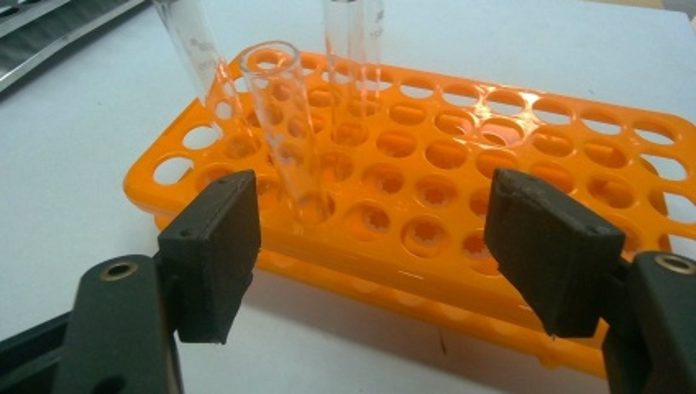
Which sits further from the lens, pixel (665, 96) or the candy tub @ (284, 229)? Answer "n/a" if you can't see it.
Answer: n/a
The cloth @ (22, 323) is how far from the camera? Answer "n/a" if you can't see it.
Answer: n/a
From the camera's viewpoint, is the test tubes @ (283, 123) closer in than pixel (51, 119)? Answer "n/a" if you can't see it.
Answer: Yes
